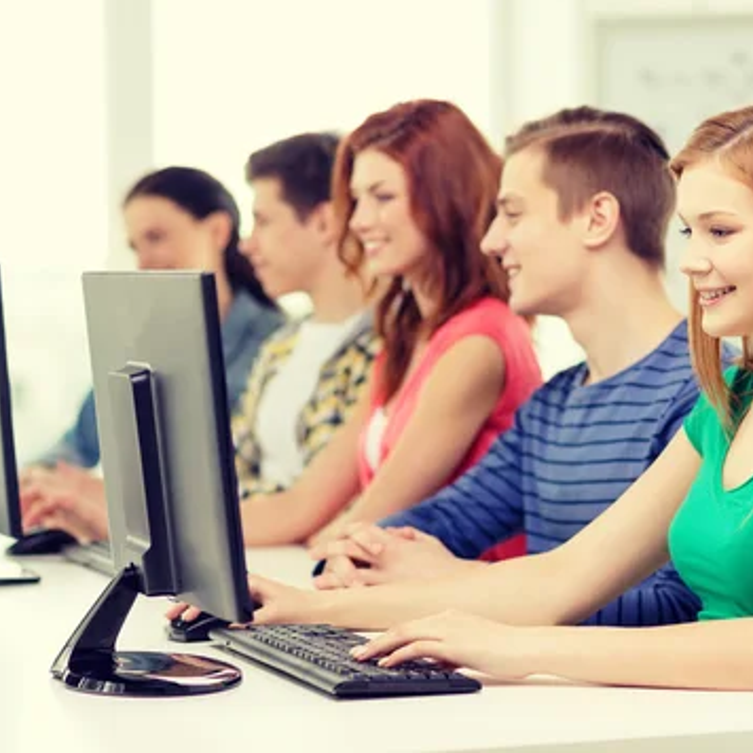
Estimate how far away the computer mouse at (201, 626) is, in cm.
210.0
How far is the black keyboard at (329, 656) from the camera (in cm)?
183.1
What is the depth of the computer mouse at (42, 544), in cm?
302.9
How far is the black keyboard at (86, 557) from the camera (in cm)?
289.8
